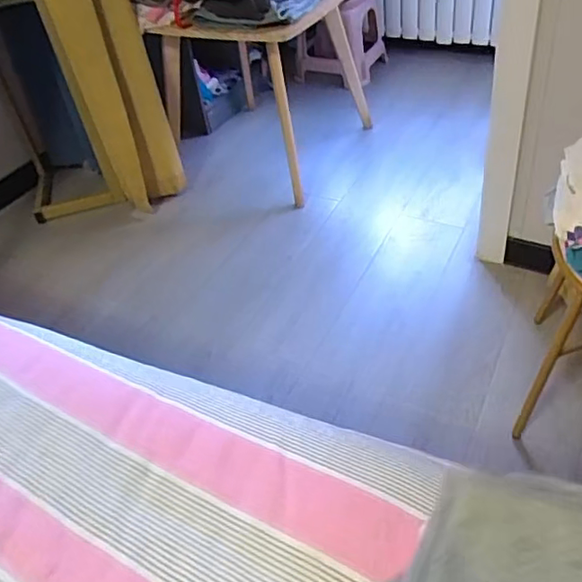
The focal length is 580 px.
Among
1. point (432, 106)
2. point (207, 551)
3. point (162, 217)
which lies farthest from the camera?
point (432, 106)

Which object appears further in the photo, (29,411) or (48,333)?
(48,333)

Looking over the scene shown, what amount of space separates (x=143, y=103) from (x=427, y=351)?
108.8cm

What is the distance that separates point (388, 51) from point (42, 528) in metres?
2.365

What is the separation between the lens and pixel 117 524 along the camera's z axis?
58.6 cm

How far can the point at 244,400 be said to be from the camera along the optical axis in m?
0.713

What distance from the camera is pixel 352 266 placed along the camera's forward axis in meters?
1.589

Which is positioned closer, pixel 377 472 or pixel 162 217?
pixel 377 472

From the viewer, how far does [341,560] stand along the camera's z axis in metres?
0.528

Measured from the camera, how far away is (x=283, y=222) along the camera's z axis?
5.738 feet

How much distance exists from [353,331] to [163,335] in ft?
1.533

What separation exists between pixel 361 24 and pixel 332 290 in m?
1.305

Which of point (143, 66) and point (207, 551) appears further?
point (143, 66)

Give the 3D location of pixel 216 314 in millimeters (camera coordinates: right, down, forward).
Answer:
(-187, 56, 1506)

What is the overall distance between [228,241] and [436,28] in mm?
1475

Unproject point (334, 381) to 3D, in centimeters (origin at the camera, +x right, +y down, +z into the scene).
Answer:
(9.8, 19.4, 130.2)

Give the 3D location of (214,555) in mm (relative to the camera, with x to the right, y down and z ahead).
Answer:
(-67, 233, 551)

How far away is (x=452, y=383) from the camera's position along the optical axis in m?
1.274

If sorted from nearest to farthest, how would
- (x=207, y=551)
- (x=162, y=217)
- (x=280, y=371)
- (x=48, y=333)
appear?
(x=207, y=551) < (x=48, y=333) < (x=280, y=371) < (x=162, y=217)

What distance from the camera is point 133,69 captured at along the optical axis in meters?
1.641

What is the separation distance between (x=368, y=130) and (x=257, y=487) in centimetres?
175.6

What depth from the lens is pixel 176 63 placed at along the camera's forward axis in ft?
5.763

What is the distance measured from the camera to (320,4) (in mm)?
1535
